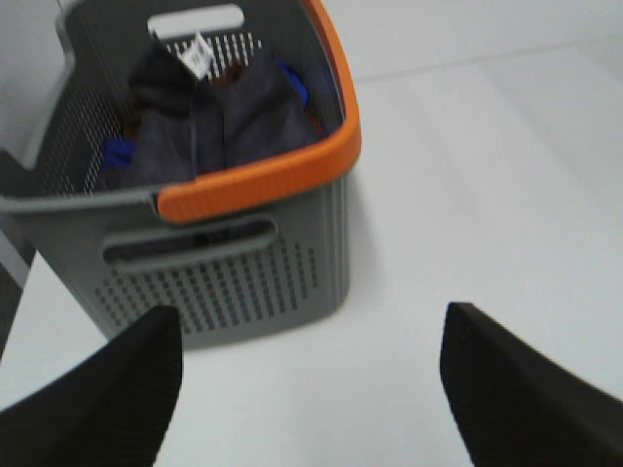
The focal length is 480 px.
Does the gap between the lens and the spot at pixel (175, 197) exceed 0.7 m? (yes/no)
no
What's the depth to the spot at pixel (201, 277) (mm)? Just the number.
364
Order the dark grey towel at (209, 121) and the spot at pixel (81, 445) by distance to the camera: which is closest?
spot at pixel (81, 445)
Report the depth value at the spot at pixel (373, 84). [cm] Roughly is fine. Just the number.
74
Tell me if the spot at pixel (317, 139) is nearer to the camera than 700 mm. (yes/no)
yes
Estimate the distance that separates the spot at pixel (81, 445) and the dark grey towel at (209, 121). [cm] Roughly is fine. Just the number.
47
